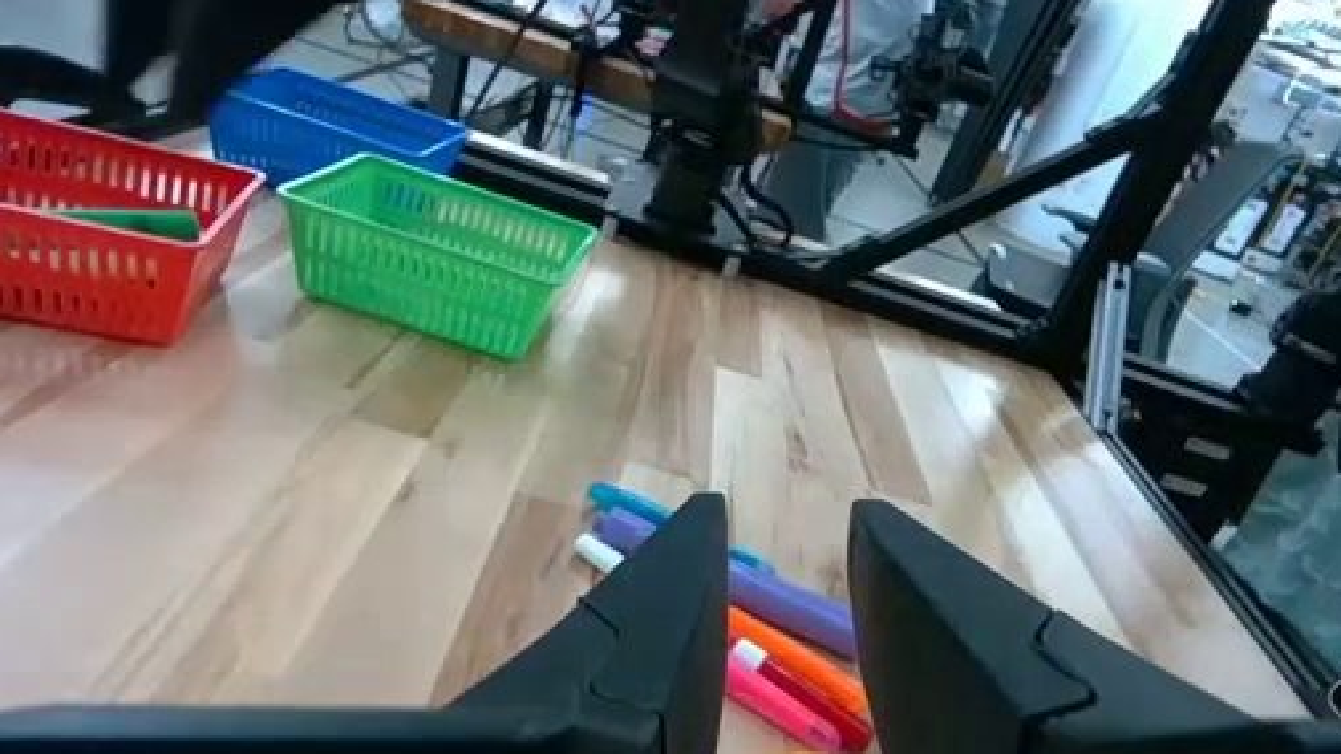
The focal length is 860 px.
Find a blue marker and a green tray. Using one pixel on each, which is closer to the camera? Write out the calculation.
Blue marker: at (609, 500), depth ≈ 38.7 cm
Green tray: at (428, 253), depth ≈ 45.1 cm
Depths: 38.7 < 45.1
Answer: blue marker
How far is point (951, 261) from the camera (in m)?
0.856
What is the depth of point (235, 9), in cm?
29.4
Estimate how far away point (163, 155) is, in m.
0.441
